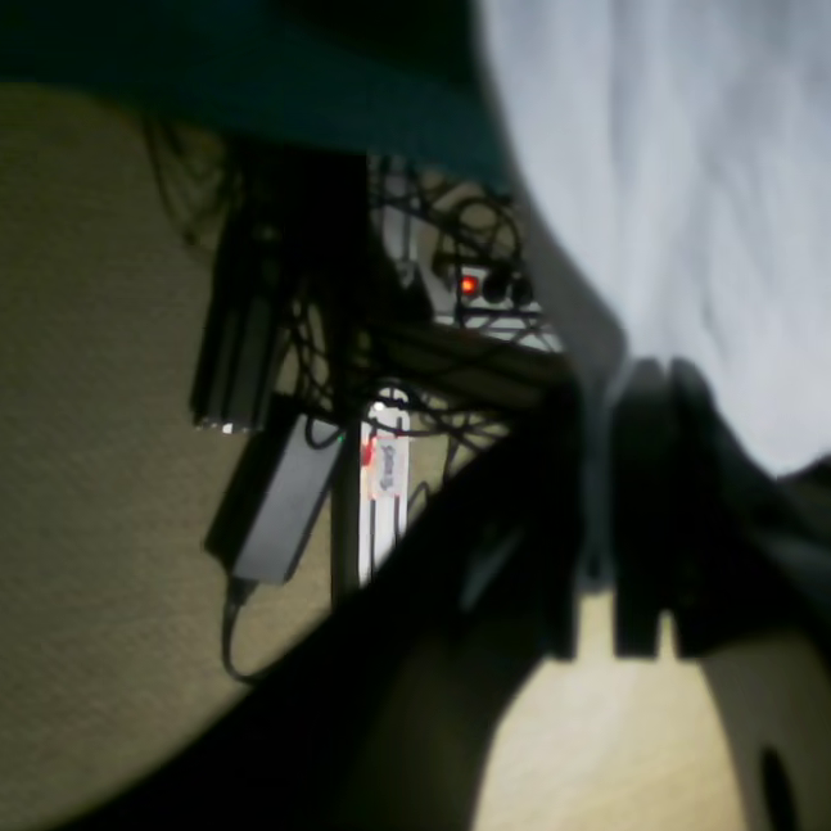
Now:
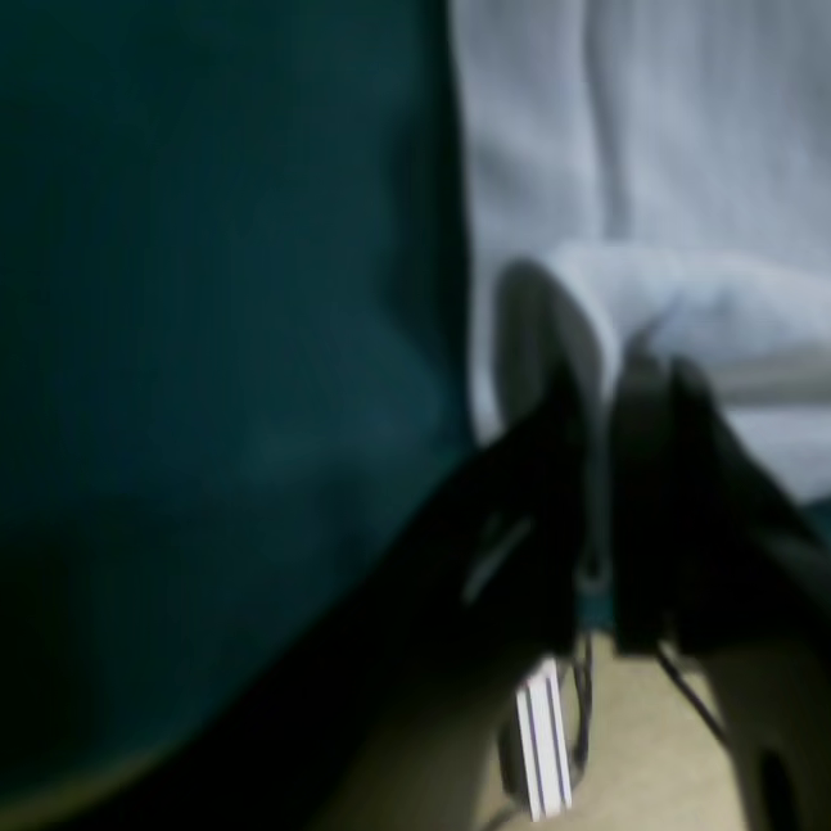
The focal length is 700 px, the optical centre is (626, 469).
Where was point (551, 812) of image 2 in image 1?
hidden
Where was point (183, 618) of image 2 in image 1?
out of view
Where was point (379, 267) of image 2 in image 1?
out of view
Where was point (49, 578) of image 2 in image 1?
out of view
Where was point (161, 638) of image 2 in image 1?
out of view
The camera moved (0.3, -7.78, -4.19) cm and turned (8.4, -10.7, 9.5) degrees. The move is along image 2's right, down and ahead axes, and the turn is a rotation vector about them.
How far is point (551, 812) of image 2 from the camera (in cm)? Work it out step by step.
Same point in image 1: hidden, so can't triangulate
Estimated depth: about 95.2 cm
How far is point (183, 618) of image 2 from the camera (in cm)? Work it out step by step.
Same point in image 1: out of view, so can't triangulate
Estimated depth: about 12.4 cm
